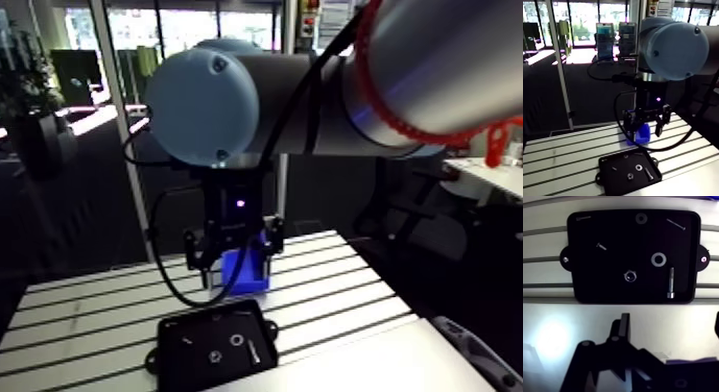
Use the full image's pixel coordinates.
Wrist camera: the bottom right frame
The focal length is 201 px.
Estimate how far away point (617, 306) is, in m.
0.343
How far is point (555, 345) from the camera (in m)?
0.387
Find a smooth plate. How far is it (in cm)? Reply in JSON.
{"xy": [549, 337], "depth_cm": 37.9}
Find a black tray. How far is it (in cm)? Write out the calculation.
Pixel: (591, 274)
Opposite edges: (634, 209), (634, 304)
Apparent size = 304 - 209 = 95 px
True size ≈ 15.2 cm
Distance from the camera = focal length × true size / apparent size = 201 × 15.2 / 95 = 32.2 cm
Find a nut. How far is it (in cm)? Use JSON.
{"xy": [629, 275], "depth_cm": 31.7}
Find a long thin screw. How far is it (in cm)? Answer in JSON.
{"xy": [676, 224], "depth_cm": 28.3}
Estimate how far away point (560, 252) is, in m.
0.304
